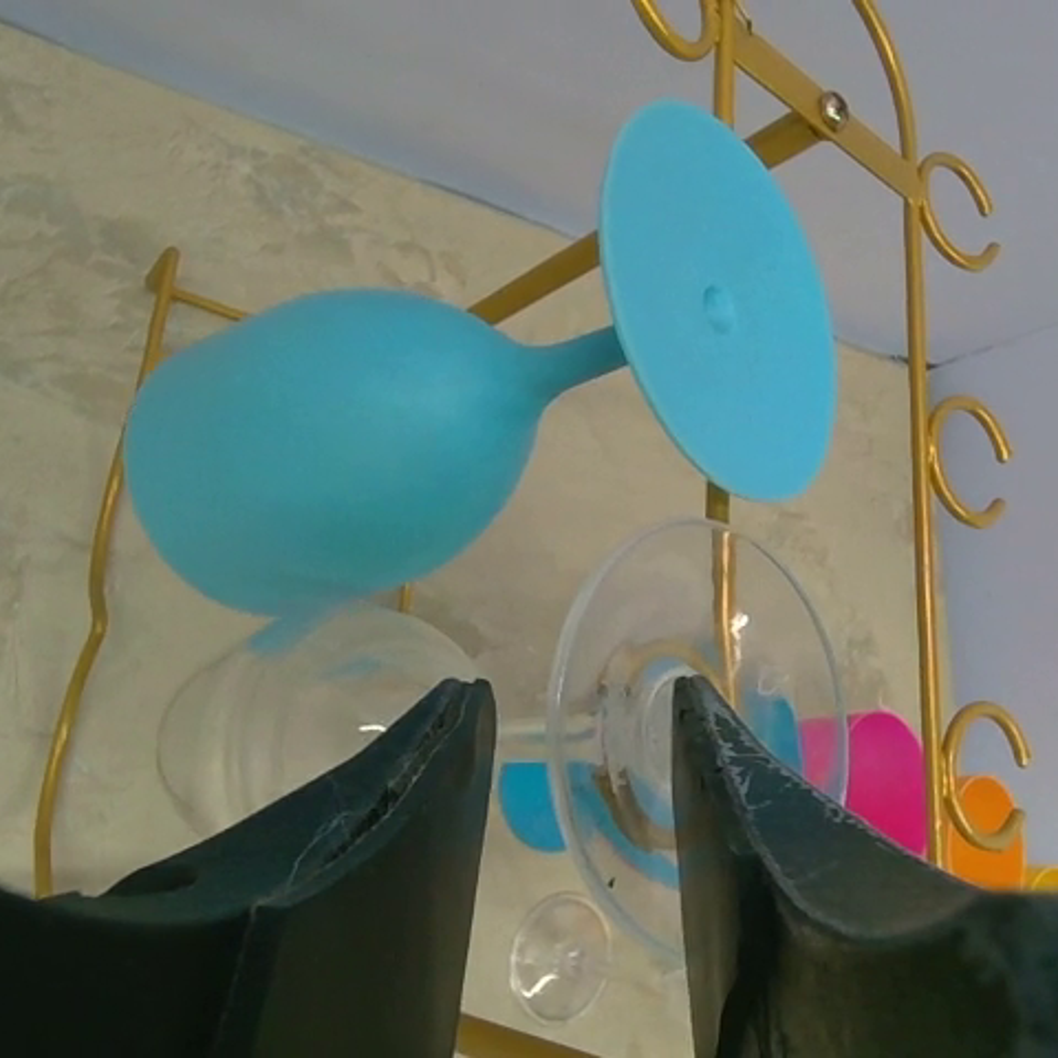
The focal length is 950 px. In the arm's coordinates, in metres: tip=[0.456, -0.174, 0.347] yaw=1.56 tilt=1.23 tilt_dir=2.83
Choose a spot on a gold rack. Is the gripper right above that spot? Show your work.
Gold rack: pixel (816, 122)
Going straight down, the gripper lands at: (92, 768)
Error right in the image ≈ 0.066 m
Error up in the image ≈ 0.143 m
Image right, in the arm's axes = (cos(yaw), sin(yaw)) = (cos(1.56), sin(1.56)) = (0.011, 1.000)
Image up, in the arm's axes = (-sin(yaw), cos(yaw)) = (-1.000, 0.011)
Move = error right * image right + error up * image up = 0.066 * (0.011, 1.000) + 0.143 * (-1.000, 0.011) = (-0.142, 0.068) m
Goal = tip + move = (0.456, -0.174) + (-0.142, 0.068) = (0.314, -0.106) m
Distance to move = sqrt((-0.142)^2 + 0.068^2) = 0.157 m
Lined up (within 0.02 m)? 0.157 >= 0.02, so no
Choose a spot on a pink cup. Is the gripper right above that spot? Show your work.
Pink cup: pixel (882, 743)
Going straight down, the gripper lands at: (92, 768)
Error right in the image ≈ 0.338 m
Error up in the image ≈ 0.019 m
Image right, in the arm's axes = (cos(yaw), sin(yaw)) = (cos(1.56), sin(1.56)) = (0.011, 1.000)
Image up, in the arm's axes = (-sin(yaw), cos(yaw)) = (-1.000, 0.011)
Move = error right * image right + error up * image up = 0.338 * (0.011, 1.000) + 0.019 * (-1.000, 0.011) = (-0.015, 0.338) m
Goal = tip + move = (0.456, -0.174) + (-0.015, 0.338) = (0.441, 0.164) m
Distance to move = sqrt((-0.015)^2 + 0.338^2) = 0.338 m
Lined up (within 0.02 m)? 0.338 >= 0.02, so no
